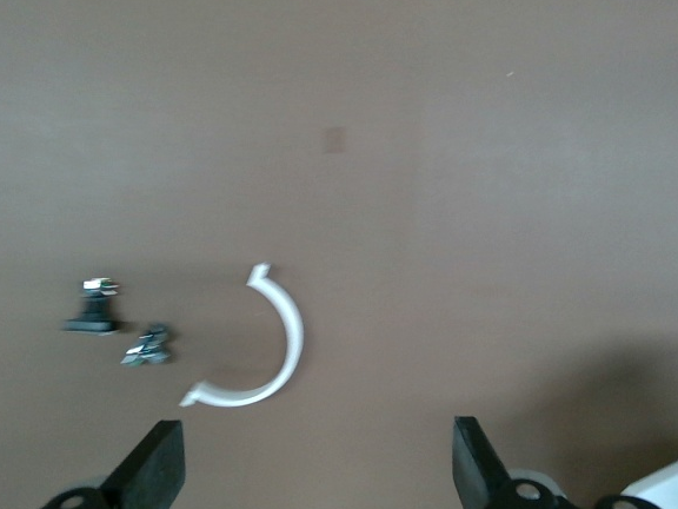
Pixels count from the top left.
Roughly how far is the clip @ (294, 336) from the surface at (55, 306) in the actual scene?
Approximately 296 mm.
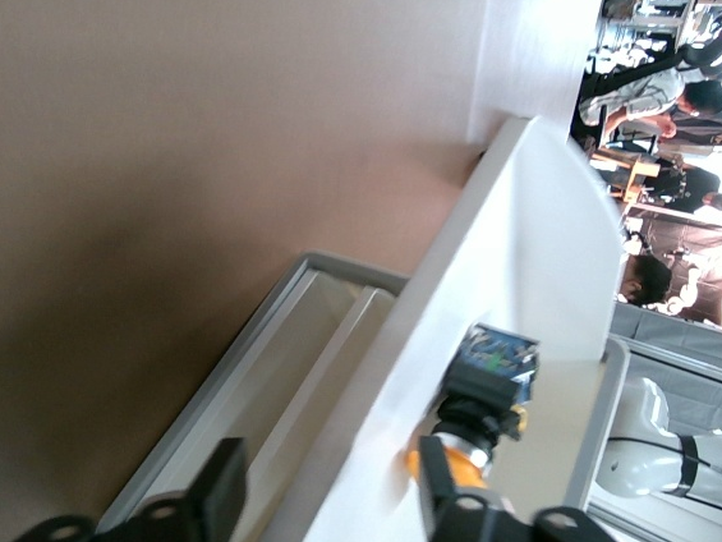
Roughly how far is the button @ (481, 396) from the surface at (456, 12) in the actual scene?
Approximately 548 mm.
